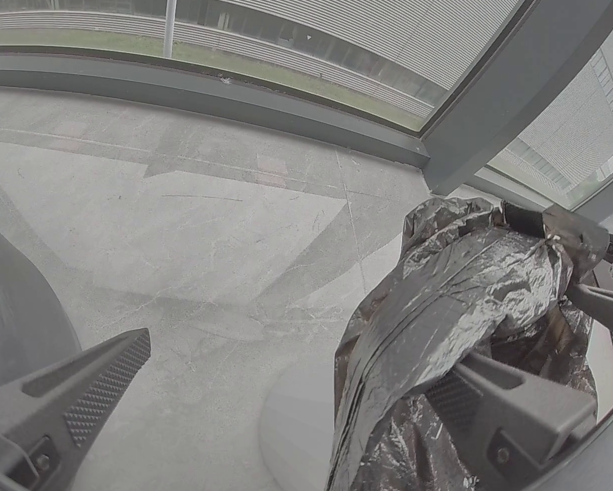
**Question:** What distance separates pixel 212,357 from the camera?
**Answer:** 0.274 m

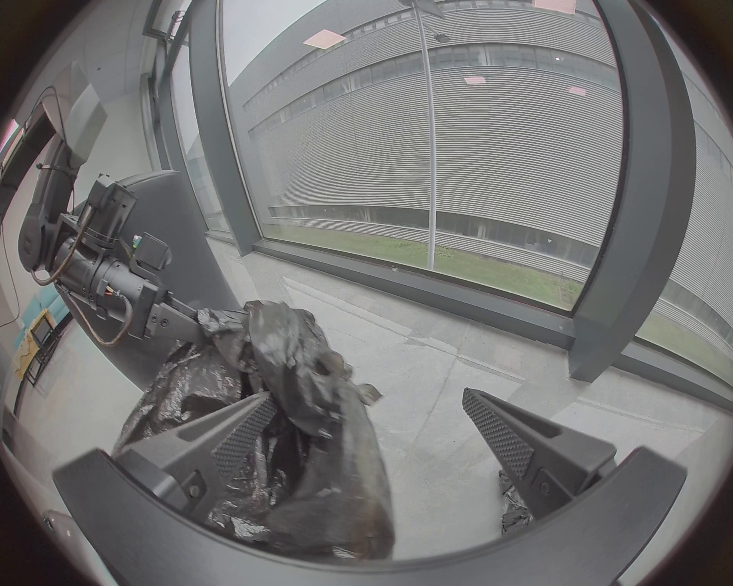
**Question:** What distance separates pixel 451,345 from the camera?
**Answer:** 0.407 m

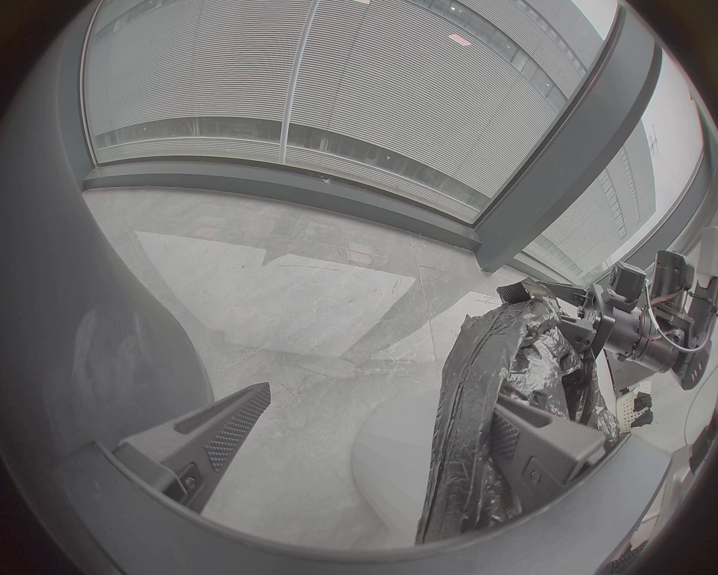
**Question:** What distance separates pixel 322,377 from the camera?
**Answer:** 0.267 m

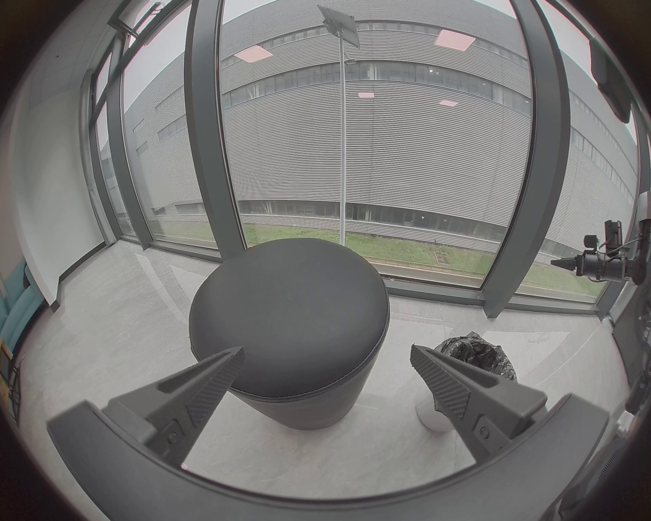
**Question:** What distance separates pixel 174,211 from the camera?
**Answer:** 1.048 m

